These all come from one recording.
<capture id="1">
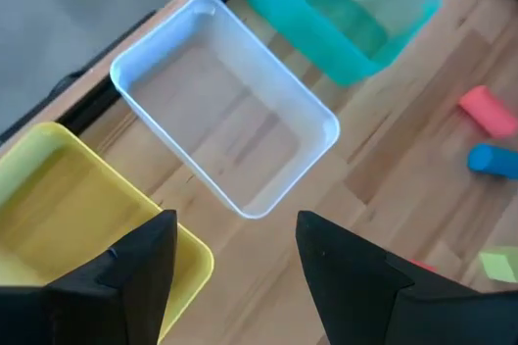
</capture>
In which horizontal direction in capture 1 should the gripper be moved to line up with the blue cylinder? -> right
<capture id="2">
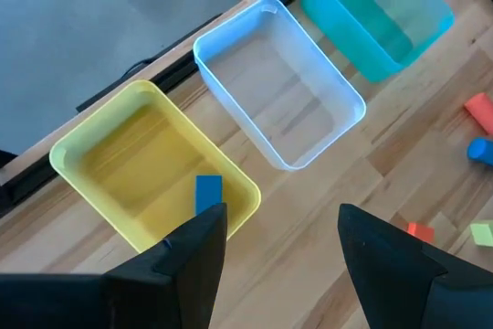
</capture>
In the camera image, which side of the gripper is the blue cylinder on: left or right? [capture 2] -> right
